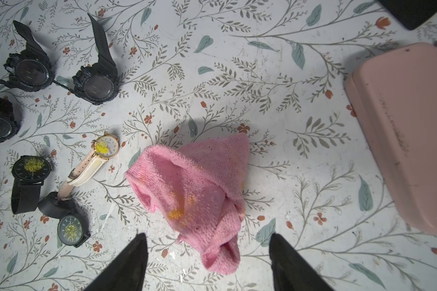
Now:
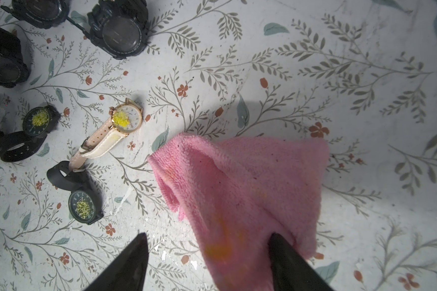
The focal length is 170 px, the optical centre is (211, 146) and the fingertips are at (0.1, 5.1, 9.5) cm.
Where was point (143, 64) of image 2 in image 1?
[116, 105]
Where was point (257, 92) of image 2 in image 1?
[200, 111]
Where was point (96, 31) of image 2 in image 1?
[79, 87]
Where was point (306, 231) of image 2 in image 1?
[230, 184]
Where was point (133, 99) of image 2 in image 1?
[110, 132]
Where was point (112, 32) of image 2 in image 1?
[91, 86]
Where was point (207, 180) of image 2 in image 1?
[167, 172]
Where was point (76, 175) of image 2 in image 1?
[64, 203]
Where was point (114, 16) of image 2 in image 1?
[92, 76]
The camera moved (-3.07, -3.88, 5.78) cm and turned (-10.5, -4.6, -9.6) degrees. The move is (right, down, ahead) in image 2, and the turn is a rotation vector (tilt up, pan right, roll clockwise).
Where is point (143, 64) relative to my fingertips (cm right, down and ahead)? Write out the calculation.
In image 1: (116, 105)
Lens distortion: small
Without the rotation = (116, 105) rotated by (10.5, 4.6, 9.6) degrees = (138, 58)
Shift in y = 58 - 64 = -6 px, too small to triangulate
Estimated depth: about 20.2 cm
Right of the camera: about -8.1 cm
Down from the camera: about -9.2 cm
From the fingertips = (right, down, depth) - fingertips = (-8.1, -9.2, 20.2) - (0.1, 5.1, 9.5) = (-8.2, -14.3, 10.7) cm
Between the fingers? no
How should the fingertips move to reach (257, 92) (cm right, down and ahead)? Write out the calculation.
In image 1: (200, 111)
Lens distortion: small
Without the rotation = (200, 111) rotated by (10.5, 4.6, 9.6) degrees = (222, 77)
Shift in x = 222 - 257 = -35 px
Pixels from centre = 222 - 211 = 11 px
Depth = (focal length * move right - pixels from centre * move ahead) / shift = (170 * (-3.07) - 11 * 5.78) / (-35) = (-521.9 - 63.58) / (-35) = -585.48 / (-35) = 16.7 cm
Right of the camera: about 4.6 cm
Down from the camera: about -5.0 cm
From the fingertips = (right, down, depth) - fingertips = (4.6, -5.0, 16.7) - (0.1, 5.1, 9.5) = (4.5, -10.1, 7.2) cm
Between the fingers? no
